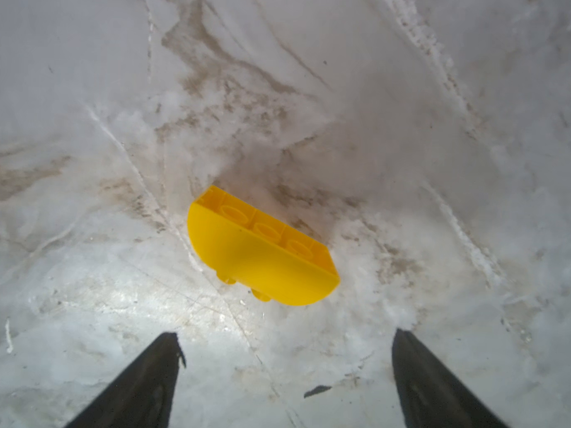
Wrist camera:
Operator: How big is the half-round yellow brick at (x=261, y=250) along its longest side? Tell me briefly.
Robot: close to 2.4 inches
